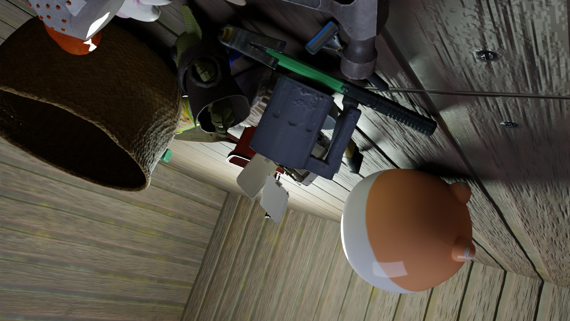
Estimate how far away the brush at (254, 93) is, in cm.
68.9
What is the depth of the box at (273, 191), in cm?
74.5
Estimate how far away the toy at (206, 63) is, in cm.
55.8
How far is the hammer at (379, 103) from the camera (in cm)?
52.7
